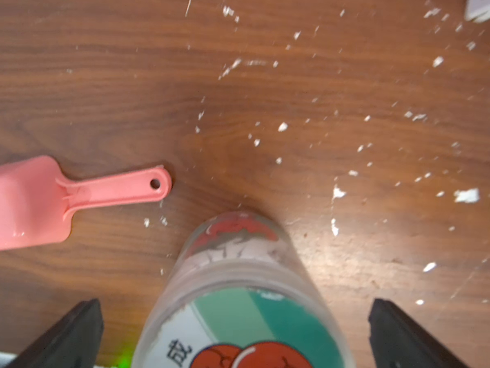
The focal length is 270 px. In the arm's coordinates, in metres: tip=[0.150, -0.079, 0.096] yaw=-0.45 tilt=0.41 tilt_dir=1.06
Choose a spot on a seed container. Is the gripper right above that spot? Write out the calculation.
Seed container: pixel (241, 309)
Spot straight below the gripper: (227, 308)
Error right in the image ≈ 0.005 m
Error up in the image ≈ 0.004 m
Image right, in the arm's axes = (cos(yaw), sin(yaw)) = (cos(-0.45), sin(-0.45)) = (0.900, -0.435)
Image up, in the arm's axes = (-sin(yaw), cos(yaw)) = (0.435, 0.900)
Move = error right × image right + error up × image up = 0.005 × (0.900, -0.435) + 0.004 × (0.435, 0.900) = (0.006, 0.001) m
Goal = tip + move = (0.150, -0.079) + (0.006, 0.001) = (0.156, -0.078) m
Length of the move = √(0.006² + 0.001²) = 0.006 m
Lined up (within 0.02 m)? 0.006 < 0.02, so yes
